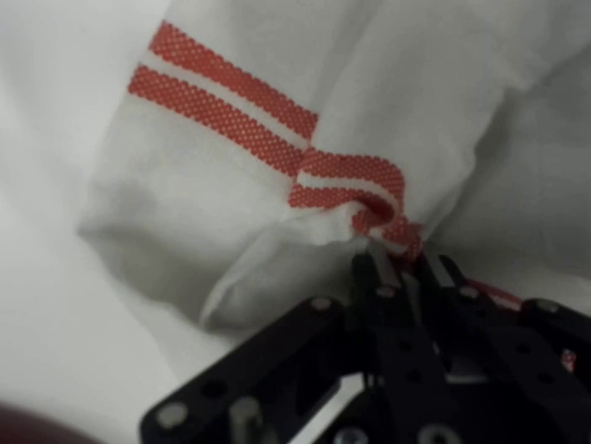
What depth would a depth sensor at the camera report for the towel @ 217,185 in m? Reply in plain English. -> Judging by eye, the towel @ 217,185 is 0.15m from the camera.
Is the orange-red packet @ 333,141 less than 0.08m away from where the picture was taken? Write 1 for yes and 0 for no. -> No orange-red packet in view, so I can't say.
